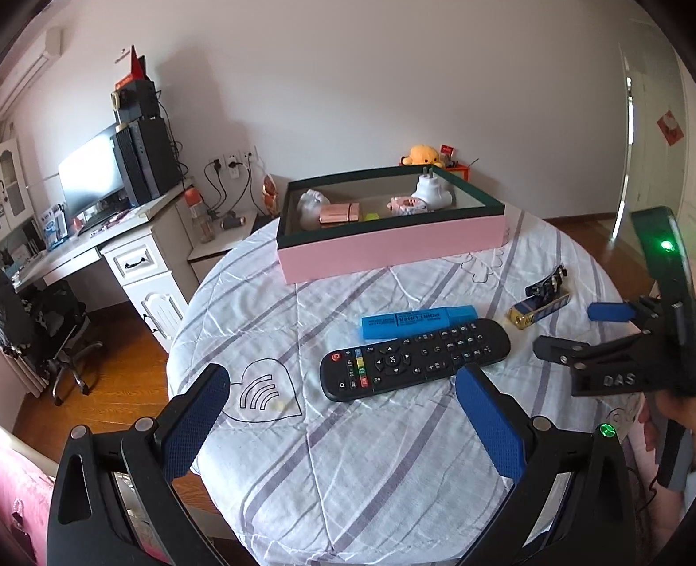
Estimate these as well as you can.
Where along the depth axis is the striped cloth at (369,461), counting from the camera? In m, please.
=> Estimated at 0.141 metres.
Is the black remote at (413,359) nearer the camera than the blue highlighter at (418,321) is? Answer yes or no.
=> Yes
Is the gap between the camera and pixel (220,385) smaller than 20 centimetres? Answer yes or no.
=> Yes
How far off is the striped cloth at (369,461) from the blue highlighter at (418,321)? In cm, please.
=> 12.0 centimetres or so.
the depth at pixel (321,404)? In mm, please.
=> Close to 180 millimetres.
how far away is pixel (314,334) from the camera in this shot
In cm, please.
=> Looks like 23.8 centimetres.
